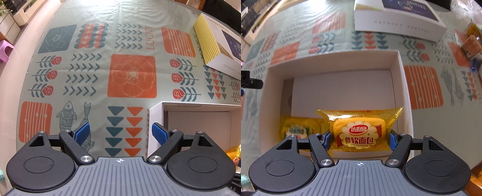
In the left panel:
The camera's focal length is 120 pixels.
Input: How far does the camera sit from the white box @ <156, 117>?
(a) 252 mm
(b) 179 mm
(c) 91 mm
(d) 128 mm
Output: b
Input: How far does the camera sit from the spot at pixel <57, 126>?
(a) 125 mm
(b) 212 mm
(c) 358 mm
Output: b
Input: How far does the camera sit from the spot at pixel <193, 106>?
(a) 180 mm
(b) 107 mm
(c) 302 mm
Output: a
